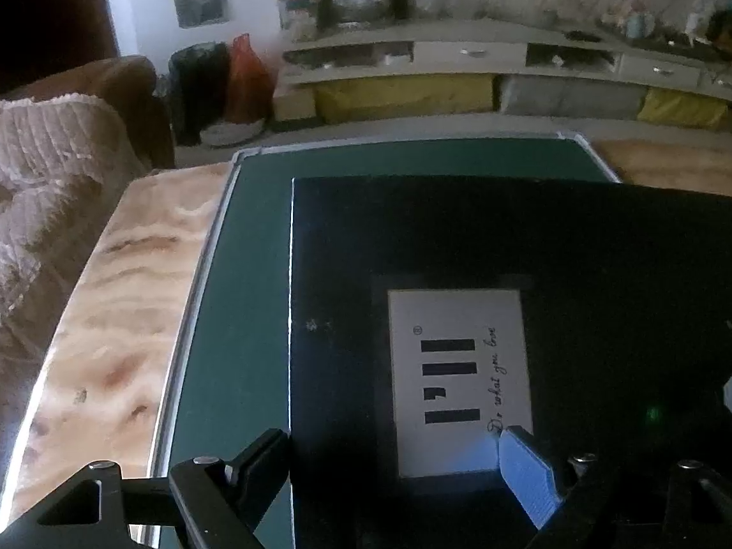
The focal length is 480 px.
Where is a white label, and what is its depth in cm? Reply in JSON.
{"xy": [459, 358], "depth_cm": 14.6}
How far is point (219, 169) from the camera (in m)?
0.67
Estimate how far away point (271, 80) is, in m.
1.67
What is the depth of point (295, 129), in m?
1.72
